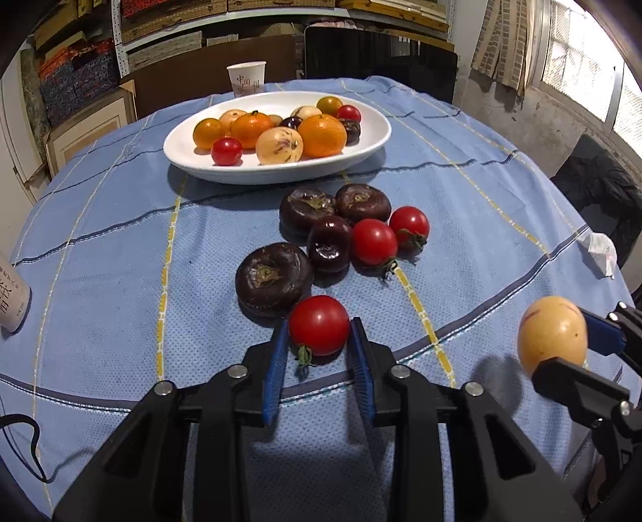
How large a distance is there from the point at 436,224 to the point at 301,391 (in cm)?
16.2

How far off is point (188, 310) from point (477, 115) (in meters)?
1.809

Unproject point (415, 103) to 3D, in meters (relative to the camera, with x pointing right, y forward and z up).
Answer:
(0.203, 0.401, 0.332)

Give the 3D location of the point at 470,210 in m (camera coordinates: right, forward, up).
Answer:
(0.147, 0.200, 0.052)

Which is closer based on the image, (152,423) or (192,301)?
(152,423)

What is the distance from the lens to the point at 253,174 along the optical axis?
0.167 m

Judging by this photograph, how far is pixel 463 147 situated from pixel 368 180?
203 mm

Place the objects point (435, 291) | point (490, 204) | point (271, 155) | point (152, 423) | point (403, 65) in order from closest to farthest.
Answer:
point (152, 423), point (435, 291), point (271, 155), point (490, 204), point (403, 65)

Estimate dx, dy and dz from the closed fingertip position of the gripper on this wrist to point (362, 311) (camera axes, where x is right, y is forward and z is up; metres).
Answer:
(0.026, 0.007, 0.008)

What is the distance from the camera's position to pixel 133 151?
0.288 metres

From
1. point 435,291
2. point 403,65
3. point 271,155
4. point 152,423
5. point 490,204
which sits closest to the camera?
point 152,423

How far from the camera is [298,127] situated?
0.205m

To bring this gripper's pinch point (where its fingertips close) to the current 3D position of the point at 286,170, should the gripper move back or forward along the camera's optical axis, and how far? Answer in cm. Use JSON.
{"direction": "forward", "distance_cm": 3.6}

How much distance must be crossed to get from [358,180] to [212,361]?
0.625 ft

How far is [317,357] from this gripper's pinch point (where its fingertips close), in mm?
16

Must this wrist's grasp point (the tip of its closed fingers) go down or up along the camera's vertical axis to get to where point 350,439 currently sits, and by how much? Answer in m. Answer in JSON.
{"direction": "down", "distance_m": 0.048}

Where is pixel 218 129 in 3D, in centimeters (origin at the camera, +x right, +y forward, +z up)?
(-10.7, 22.3, 14.7)

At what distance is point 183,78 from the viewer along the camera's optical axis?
0.793 meters

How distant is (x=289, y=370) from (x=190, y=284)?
0.275 feet

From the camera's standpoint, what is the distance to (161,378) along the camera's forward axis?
0.107m

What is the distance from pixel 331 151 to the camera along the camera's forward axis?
21.0cm

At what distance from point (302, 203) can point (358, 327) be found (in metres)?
0.091

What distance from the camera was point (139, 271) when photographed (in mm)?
149

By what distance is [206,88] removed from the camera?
875 millimetres

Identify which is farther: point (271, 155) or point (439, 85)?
point (439, 85)

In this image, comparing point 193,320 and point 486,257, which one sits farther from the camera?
point 486,257

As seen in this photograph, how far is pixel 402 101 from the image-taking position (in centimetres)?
39.9
